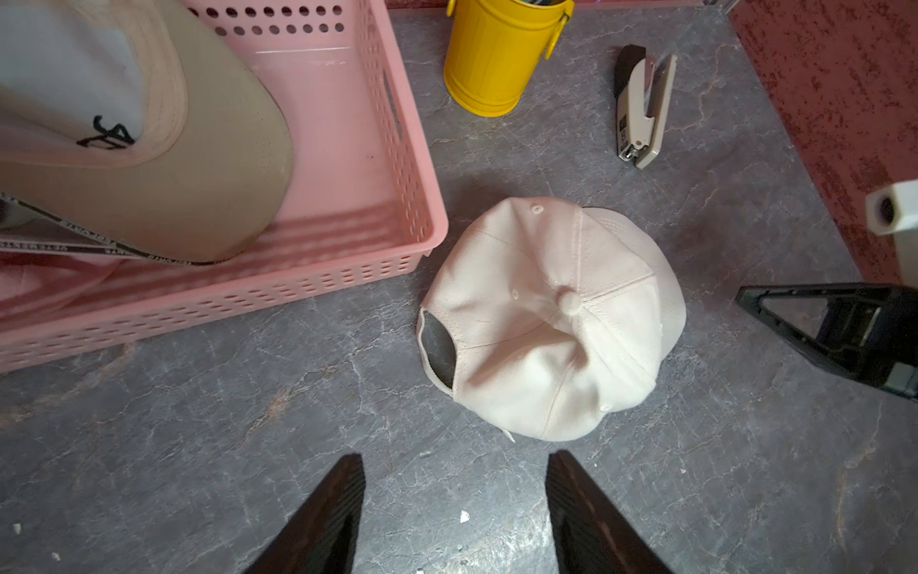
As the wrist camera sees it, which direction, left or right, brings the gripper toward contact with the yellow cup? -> right
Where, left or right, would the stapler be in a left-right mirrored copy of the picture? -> left
